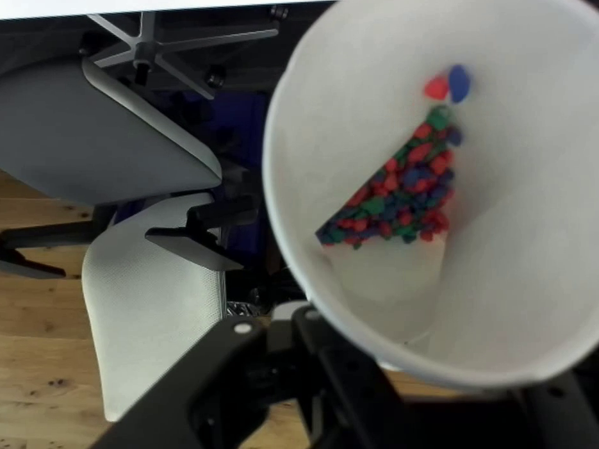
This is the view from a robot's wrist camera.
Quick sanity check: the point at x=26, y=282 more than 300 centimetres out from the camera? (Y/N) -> N
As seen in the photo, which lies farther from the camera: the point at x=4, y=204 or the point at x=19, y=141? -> The point at x=4, y=204
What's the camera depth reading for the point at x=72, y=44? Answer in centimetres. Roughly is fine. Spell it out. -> One hundred forty-seven centimetres
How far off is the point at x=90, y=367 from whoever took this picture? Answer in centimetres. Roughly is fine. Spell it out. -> One hundred fifty-nine centimetres
